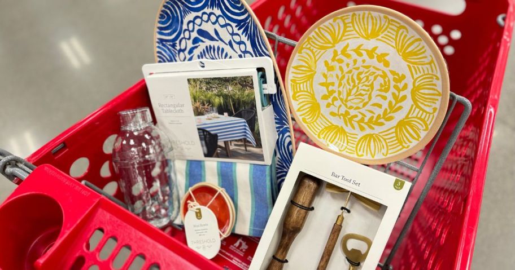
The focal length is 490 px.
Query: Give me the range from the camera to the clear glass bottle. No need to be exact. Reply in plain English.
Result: The depth of the clear glass bottle is 86 centimetres.
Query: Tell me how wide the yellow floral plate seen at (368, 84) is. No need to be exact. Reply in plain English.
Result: The estimated width of the yellow floral plate seen at (368, 84) is 23 centimetres.
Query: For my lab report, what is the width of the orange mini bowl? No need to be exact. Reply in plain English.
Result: The breadth of the orange mini bowl is about 10 centimetres.
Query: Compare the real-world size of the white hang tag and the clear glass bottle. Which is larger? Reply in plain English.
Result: In reality, between the white hang tag and the clear glass bottle, the bigger object is the clear glass bottle.
